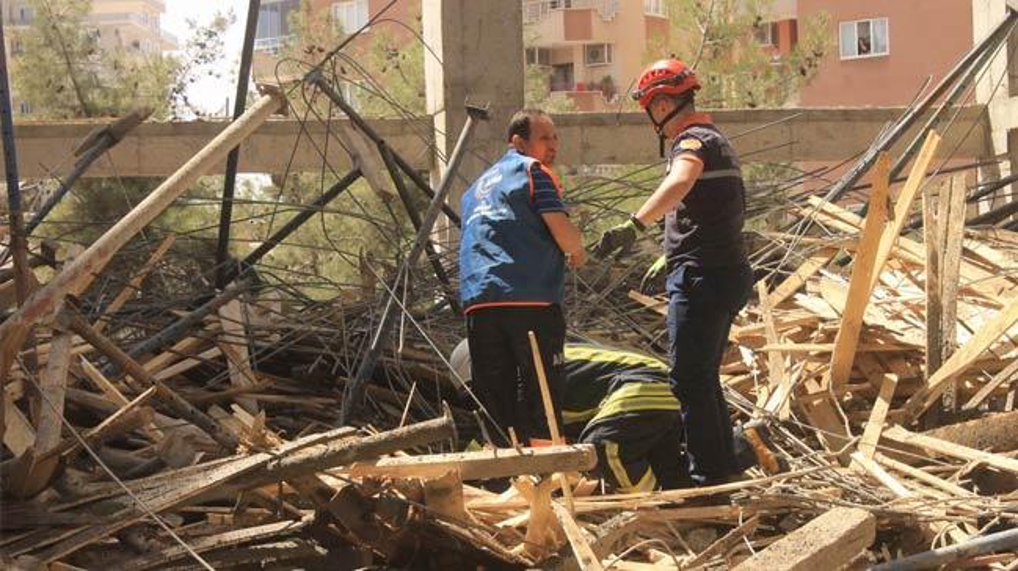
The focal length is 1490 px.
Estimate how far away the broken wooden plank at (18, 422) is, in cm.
533.2
